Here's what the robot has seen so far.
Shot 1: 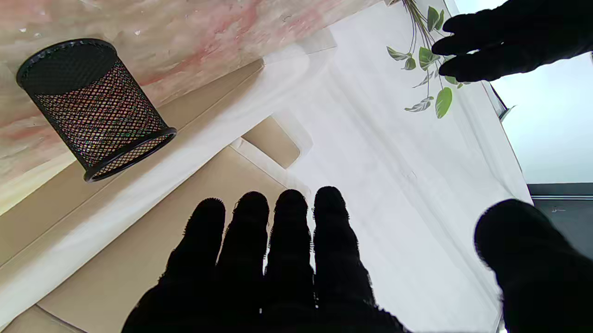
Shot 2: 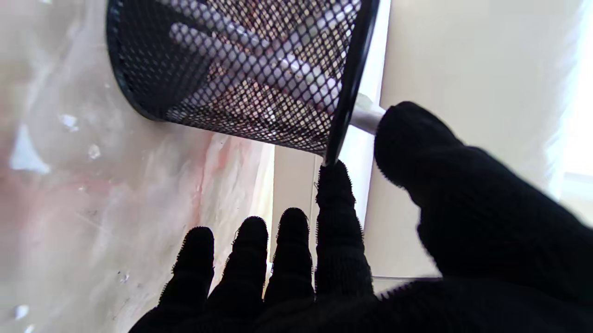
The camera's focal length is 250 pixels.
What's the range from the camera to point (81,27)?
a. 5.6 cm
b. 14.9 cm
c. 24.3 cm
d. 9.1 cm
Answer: d
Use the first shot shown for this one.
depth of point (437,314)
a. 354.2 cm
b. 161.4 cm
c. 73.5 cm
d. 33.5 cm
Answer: c
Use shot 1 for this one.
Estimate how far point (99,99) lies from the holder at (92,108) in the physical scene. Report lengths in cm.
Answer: 1.0 cm
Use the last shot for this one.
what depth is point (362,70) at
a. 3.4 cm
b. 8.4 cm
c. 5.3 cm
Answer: b
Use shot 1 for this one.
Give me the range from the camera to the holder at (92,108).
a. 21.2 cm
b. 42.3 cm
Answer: a
